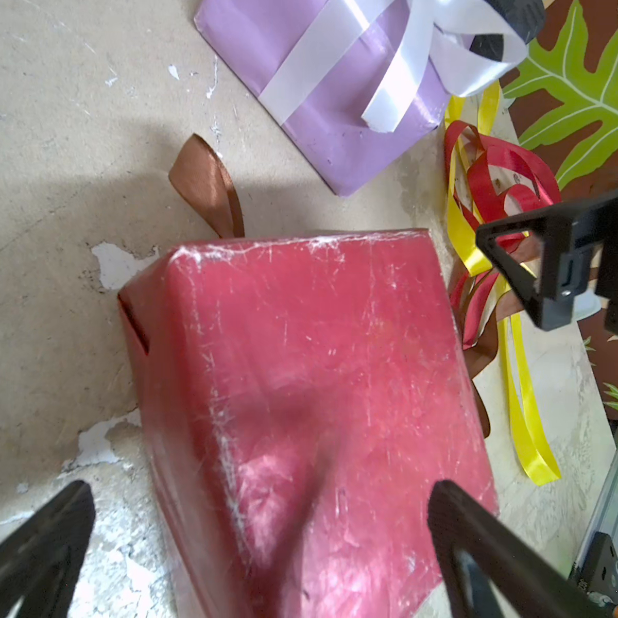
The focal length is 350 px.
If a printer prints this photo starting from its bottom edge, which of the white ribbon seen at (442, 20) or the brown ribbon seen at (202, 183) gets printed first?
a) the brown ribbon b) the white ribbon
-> a
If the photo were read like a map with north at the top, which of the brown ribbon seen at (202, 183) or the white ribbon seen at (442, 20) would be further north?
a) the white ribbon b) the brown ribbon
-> a
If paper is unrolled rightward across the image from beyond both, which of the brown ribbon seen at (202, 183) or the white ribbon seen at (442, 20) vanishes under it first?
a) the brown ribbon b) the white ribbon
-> a
